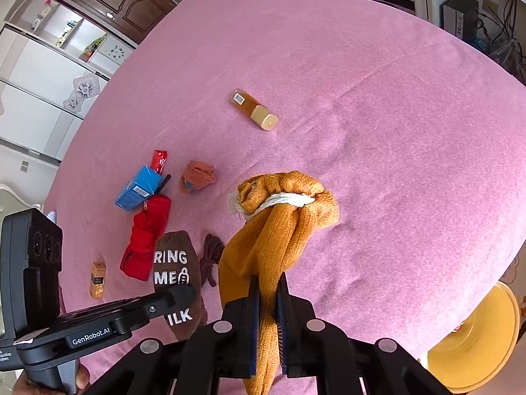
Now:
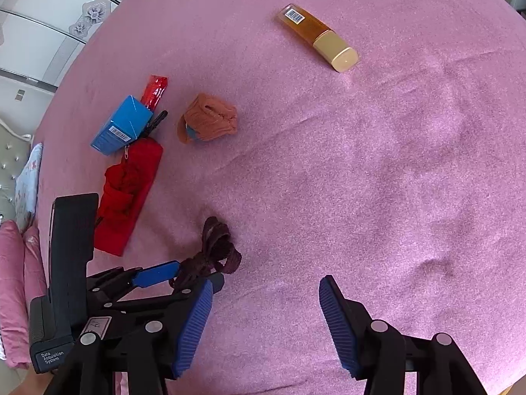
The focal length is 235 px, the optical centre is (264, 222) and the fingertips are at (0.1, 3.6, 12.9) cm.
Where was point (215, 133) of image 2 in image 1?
[203, 184]
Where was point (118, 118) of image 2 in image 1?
[139, 181]
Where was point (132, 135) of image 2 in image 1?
[150, 192]
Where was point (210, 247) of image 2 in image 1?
[210, 253]
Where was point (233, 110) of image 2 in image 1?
[212, 168]
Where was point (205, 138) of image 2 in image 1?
[197, 188]
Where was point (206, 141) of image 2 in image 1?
[198, 189]
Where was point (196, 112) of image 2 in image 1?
[190, 172]
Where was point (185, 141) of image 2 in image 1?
[185, 192]
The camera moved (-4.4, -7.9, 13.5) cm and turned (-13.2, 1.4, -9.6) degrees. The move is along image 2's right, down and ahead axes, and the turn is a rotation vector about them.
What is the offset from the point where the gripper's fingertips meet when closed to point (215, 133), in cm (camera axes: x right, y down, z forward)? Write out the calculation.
Same point in image 1: (203, 184)
Lens distortion: too large to triangulate
Depth: about 23.1 cm
Right of the camera: about -5.2 cm
Down from the camera: about -9.3 cm
Offset = (right, down, depth) - fingertips = (-5.2, -9.3, 23.1) - (0.1, 3.6, 12.9) = (-5.3, -12.9, 10.2) cm
Between the fingers? no
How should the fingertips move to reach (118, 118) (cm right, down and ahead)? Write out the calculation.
Same point in image 1: (139, 181)
Lens distortion: too large to triangulate
Depth: about 23.1 cm
Right of the camera: about -18.2 cm
Down from the camera: about -12.9 cm
Offset = (right, down, depth) - fingertips = (-18.2, -12.9, 23.1) - (0.1, 3.6, 12.9) = (-18.3, -16.5, 10.2) cm
Between the fingers? no
